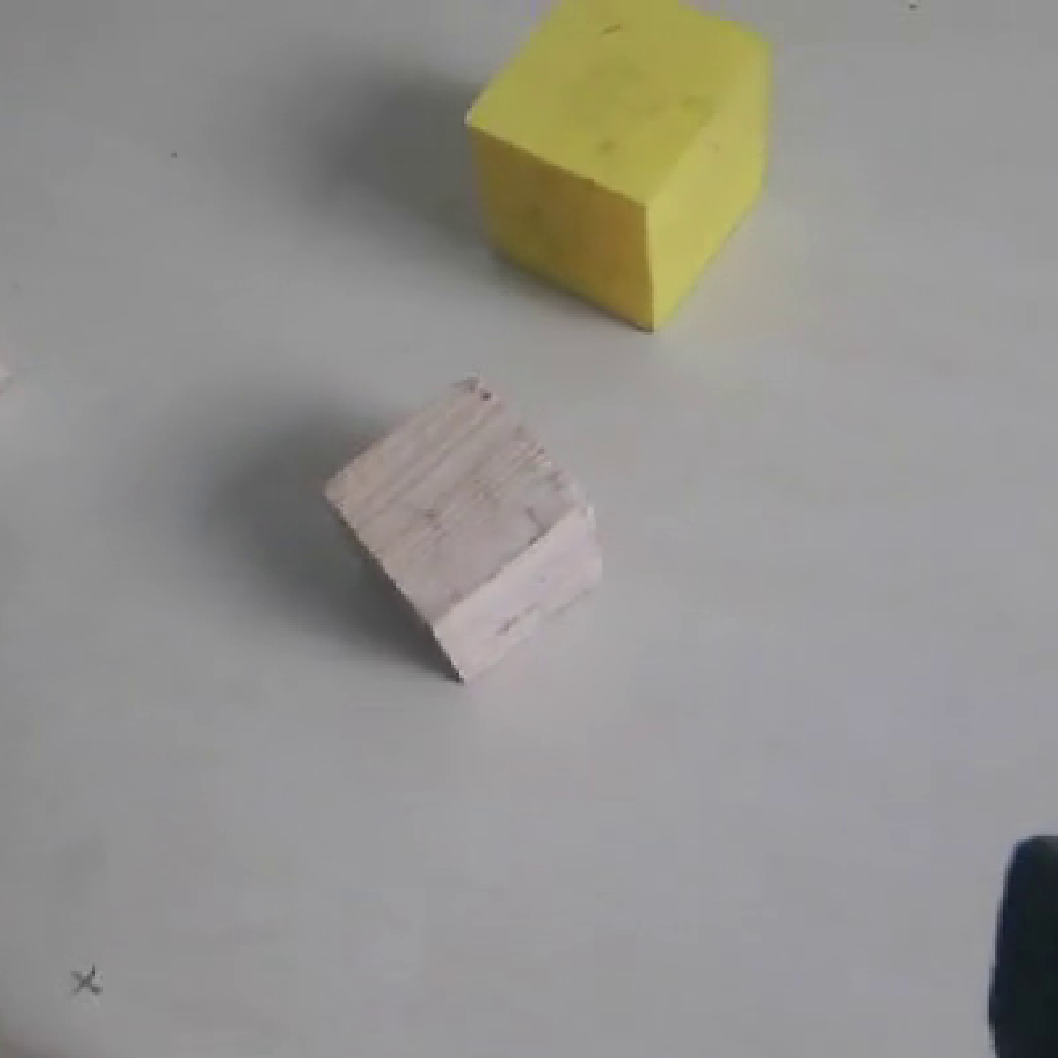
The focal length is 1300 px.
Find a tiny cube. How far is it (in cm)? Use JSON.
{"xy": [457, 502], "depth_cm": 32.1}
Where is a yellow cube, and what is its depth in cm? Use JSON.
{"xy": [621, 125], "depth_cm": 34.3}
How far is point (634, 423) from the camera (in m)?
0.38
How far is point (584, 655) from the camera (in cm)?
35.2
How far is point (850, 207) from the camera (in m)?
0.39
